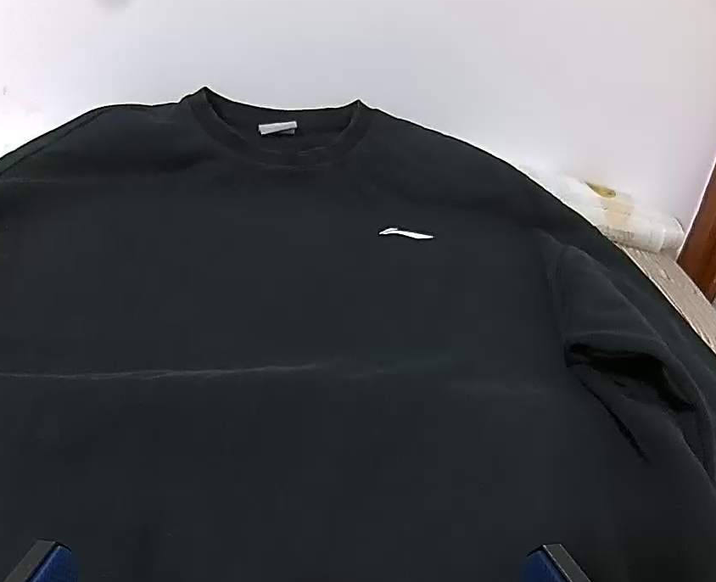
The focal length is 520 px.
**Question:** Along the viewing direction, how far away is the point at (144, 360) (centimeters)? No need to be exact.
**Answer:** The point at (144, 360) appears at a camera distance of 28 centimeters.

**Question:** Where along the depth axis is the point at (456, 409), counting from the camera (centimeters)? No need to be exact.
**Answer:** The z-distance from the camera to the point at (456, 409) is 28 centimeters.

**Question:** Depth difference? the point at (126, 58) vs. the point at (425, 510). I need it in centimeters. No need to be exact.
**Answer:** Relative to the camera, the point at (126, 58) is deeper than the point at (425, 510) by 27 centimeters.

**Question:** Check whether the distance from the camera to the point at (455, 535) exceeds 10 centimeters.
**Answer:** yes

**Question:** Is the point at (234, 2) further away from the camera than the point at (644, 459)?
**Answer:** yes

